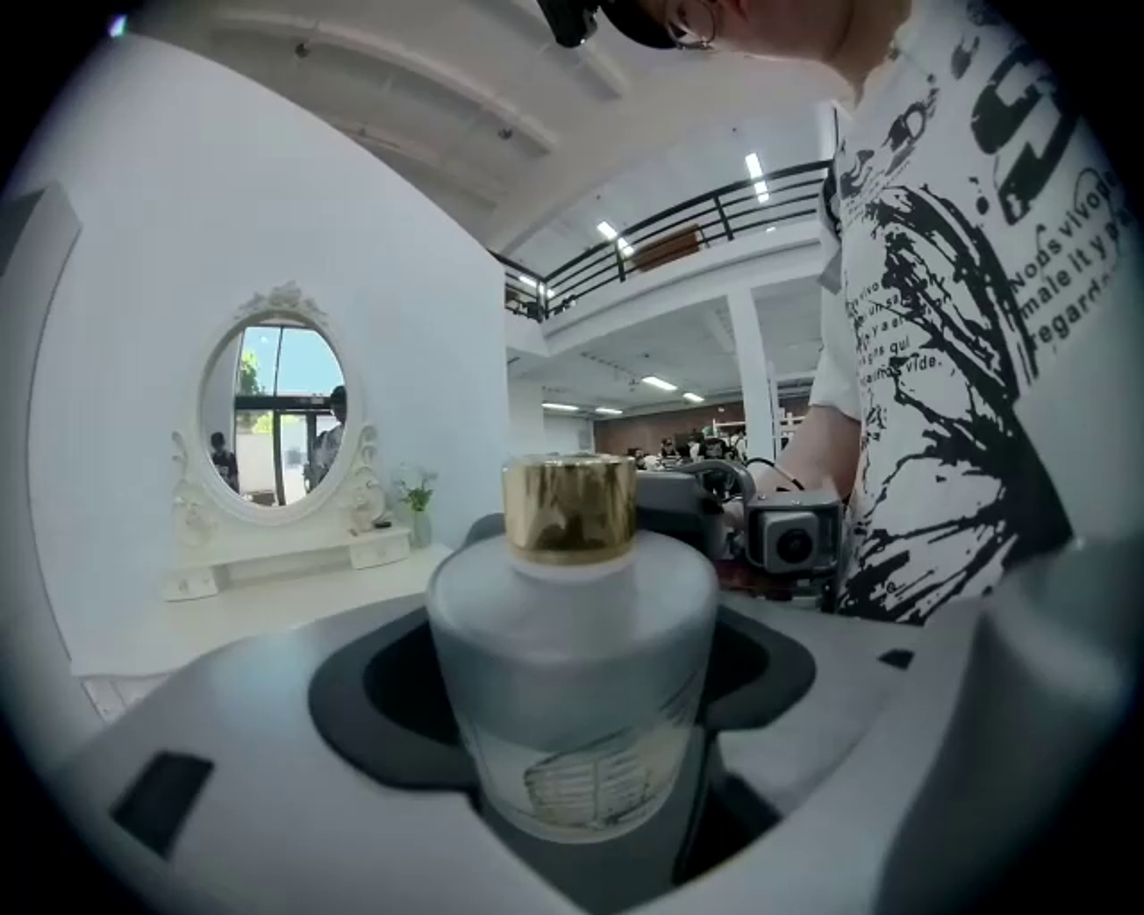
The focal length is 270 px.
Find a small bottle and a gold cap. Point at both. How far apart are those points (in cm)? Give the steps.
Small bottle: pixel (574, 628), depth ~ 6.7 cm
Gold cap: pixel (569, 506), depth ~ 7.8 cm
Difference across the image ~ 3.2 cm
Depth difference = 7.8 - 6.7 = 1.1 cm
Distance = sqrt(difference across the image**2 + depth difference**2) = sqrt(3.2**2 + 1.1**2) = 3.4 cm
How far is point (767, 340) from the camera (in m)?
2.926
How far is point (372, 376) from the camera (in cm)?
75.2
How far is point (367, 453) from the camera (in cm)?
73.9
